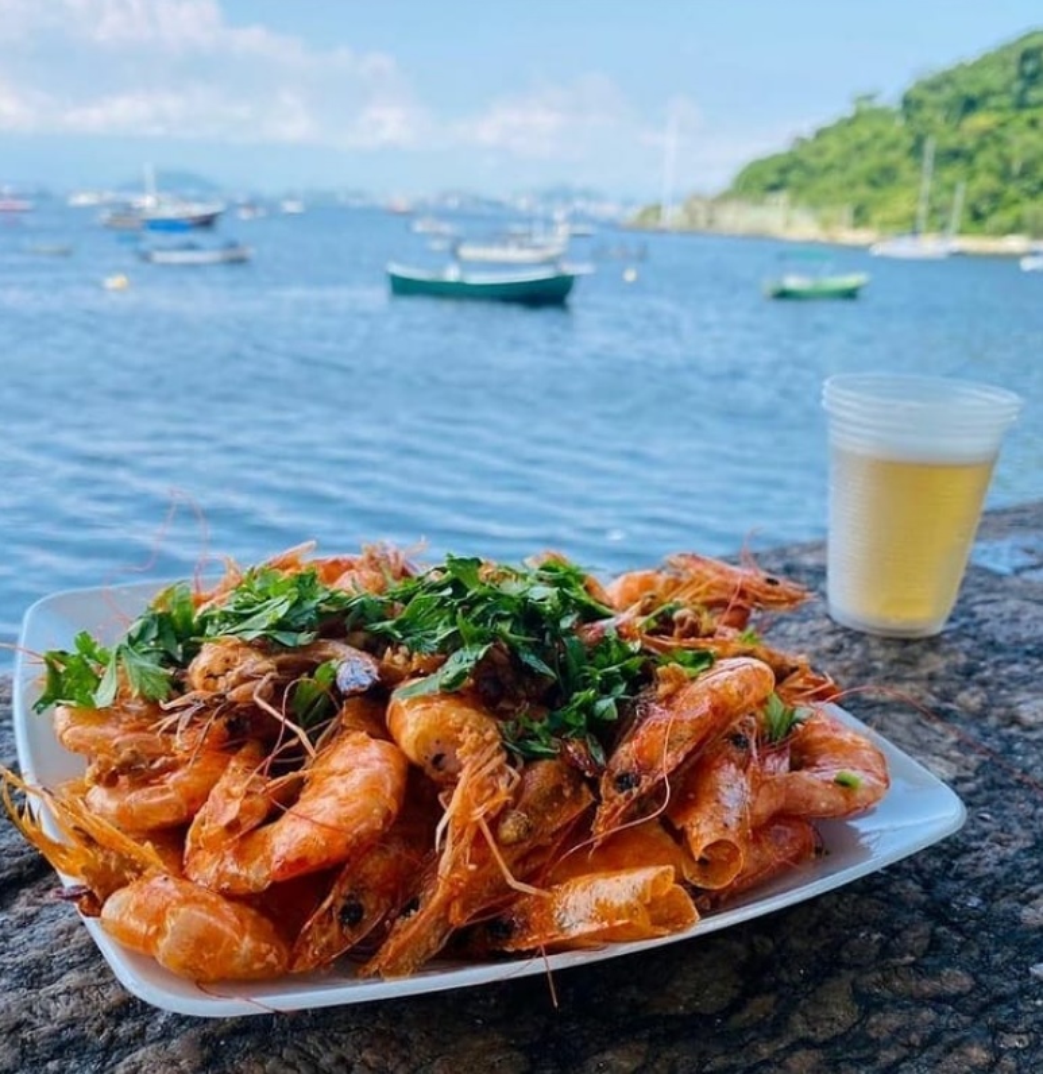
Length of the white plate @ (843, 845)? Roughly is fine. That's around 26 centimeters.
What's larger, the plastic cup or the plate of shrimp @ (439, 775)? The plate of shrimp is bigger.
The white plate @ (843, 845) is how far from the camera? Roughly is fine. 49 centimeters, roughly.
Quick one: the plate of shrimp @ (439, 775) or the plastic cup, which is farther out from the camera? I'd go with the plastic cup.
How far is the cooked shrimp @ (487, 866) from where the picture was taken? Roughly is fine. Around 45 centimeters.
